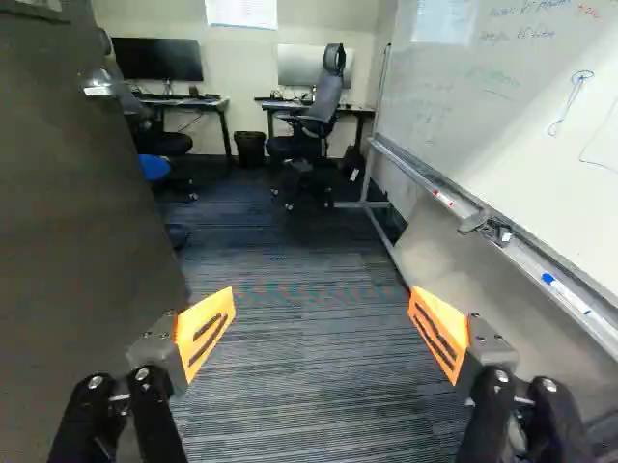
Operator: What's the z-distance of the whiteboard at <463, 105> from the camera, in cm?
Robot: Somewhere near 88.4 centimeters.
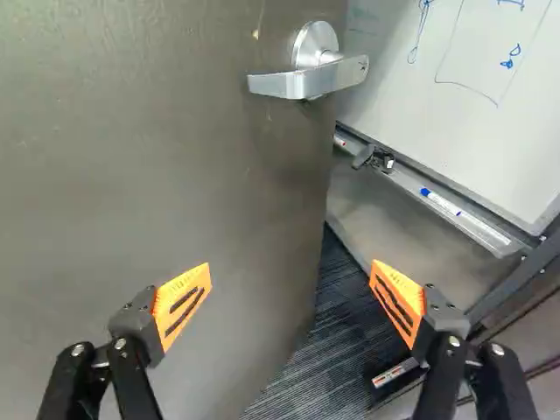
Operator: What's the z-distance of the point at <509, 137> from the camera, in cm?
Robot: Somewhere near 43.4 centimeters.
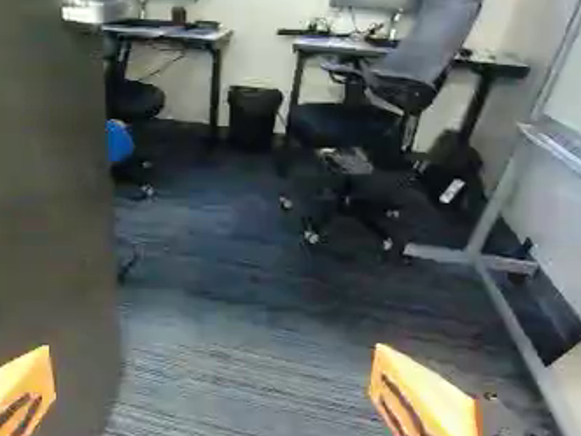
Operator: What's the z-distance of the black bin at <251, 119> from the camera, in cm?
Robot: Somewhere near 297.3 centimeters.
